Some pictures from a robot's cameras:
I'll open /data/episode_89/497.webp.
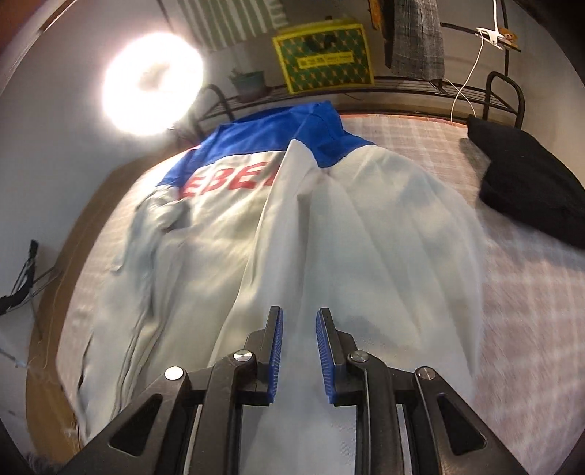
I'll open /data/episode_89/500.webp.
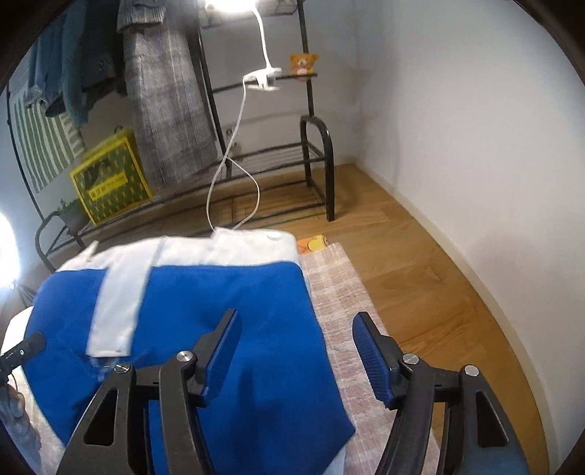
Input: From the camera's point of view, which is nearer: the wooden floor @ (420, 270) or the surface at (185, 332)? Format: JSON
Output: {"result": "surface at (185, 332)"}
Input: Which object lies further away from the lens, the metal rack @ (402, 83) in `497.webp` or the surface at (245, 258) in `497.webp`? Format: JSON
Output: {"result": "metal rack @ (402, 83) in `497.webp`"}
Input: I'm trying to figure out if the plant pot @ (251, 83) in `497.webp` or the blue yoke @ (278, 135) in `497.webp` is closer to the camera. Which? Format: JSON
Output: {"result": "blue yoke"}
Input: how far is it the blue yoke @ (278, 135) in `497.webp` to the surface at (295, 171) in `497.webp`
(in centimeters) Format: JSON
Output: {"result_cm": 15.2}
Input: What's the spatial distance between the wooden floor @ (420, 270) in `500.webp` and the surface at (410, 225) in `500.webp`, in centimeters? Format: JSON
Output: {"result_cm": 24.1}
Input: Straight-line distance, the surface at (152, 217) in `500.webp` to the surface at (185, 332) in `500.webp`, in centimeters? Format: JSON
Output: {"result_cm": 111.8}
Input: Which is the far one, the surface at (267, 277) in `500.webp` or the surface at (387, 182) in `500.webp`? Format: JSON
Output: {"result": "surface at (387, 182) in `500.webp`"}
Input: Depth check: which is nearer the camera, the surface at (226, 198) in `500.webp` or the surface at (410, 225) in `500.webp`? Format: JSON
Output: {"result": "surface at (410, 225) in `500.webp`"}
